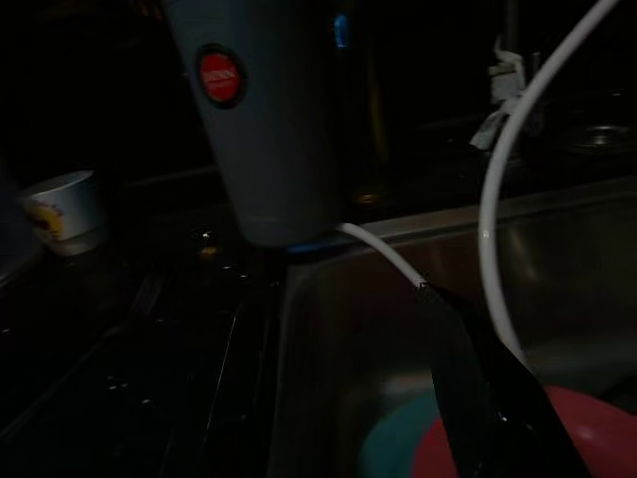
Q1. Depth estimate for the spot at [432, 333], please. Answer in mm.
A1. That's 100 mm.

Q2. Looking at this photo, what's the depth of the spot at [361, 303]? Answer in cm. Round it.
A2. It's roughly 41 cm from the lens.

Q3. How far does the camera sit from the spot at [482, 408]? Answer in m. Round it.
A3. 0.07 m, roughly.

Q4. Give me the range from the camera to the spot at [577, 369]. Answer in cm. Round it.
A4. Estimated at 44 cm.

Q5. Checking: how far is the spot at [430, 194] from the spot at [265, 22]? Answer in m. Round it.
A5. Around 0.24 m, point to point.

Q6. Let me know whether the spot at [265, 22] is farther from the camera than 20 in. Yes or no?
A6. no

